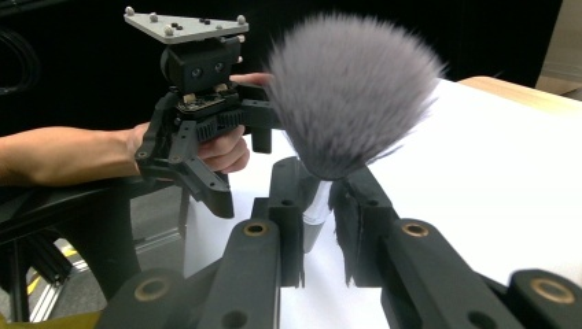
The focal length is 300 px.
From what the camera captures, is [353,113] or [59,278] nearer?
[353,113]

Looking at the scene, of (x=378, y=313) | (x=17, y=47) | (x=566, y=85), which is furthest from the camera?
(x=566, y=85)

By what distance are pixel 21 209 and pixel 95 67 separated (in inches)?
23.04

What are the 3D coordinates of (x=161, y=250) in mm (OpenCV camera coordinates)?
(-574, 387, 1321)

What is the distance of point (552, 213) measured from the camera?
0.267 metres

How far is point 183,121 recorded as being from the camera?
226 millimetres

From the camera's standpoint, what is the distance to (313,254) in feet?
0.939

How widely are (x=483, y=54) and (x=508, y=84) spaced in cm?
67.7

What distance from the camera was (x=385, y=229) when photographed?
73 millimetres

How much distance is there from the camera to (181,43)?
0.223 meters

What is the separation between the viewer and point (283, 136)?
20.20 inches

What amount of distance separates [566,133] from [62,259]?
1.745m

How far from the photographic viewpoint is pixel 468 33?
104.8cm

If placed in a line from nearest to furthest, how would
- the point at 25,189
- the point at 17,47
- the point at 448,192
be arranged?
the point at 448,192
the point at 25,189
the point at 17,47

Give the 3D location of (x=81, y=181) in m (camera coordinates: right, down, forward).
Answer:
(-0.263, 0.023, 0.373)

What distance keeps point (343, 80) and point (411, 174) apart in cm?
31.8

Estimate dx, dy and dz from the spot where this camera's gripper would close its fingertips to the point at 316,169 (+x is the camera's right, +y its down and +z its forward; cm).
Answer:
(-0.2, -0.5, -3.6)

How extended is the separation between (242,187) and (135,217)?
4.676 ft

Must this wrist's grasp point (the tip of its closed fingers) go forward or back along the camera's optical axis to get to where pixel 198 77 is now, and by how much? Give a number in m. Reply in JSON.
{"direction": "forward", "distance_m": 0.118}

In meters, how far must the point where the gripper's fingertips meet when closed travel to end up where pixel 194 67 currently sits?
0.157

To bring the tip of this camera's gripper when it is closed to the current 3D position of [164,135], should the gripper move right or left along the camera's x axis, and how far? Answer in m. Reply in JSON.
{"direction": "left", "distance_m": 0.100}

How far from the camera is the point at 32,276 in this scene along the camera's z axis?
4.406 ft

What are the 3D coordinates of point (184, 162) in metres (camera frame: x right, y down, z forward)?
(-0.065, -0.001, 0.184)

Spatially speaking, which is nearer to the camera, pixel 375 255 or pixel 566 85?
pixel 375 255

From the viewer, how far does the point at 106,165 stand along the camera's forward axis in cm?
35.2

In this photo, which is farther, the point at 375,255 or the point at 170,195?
the point at 170,195

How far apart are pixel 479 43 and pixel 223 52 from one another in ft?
3.826
